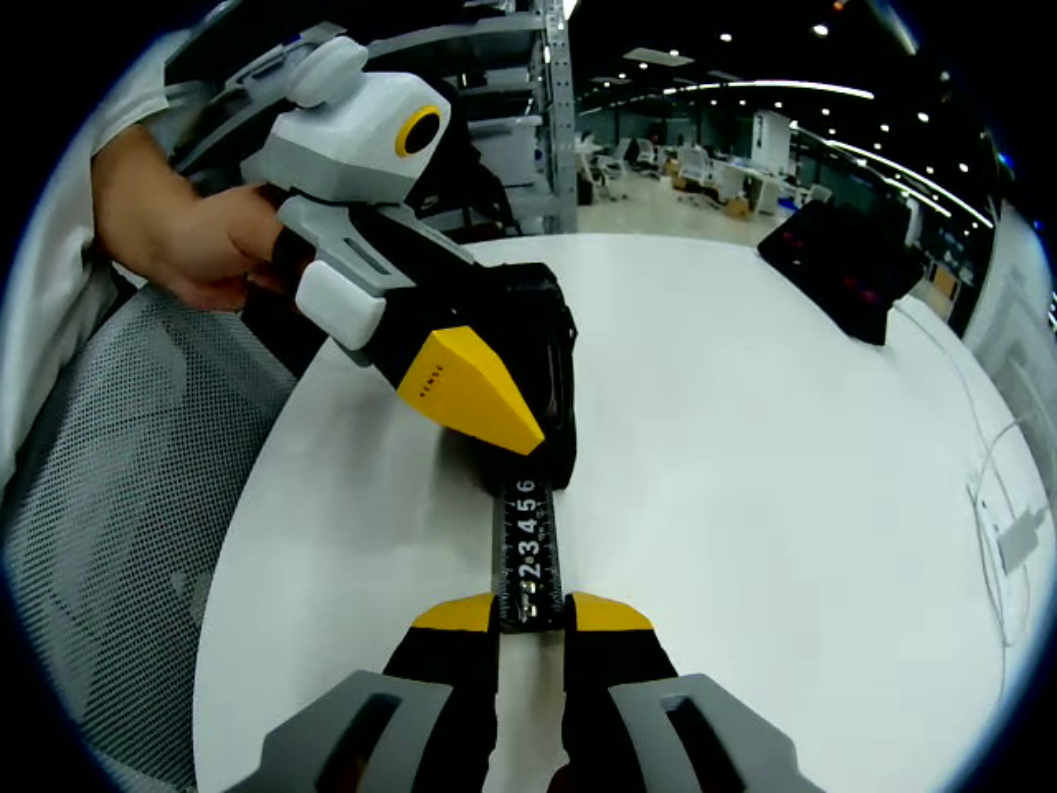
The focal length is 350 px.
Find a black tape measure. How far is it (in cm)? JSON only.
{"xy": [530, 579], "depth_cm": 11.5}
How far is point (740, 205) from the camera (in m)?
2.80
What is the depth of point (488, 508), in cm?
16.9
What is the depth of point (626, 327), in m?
0.27
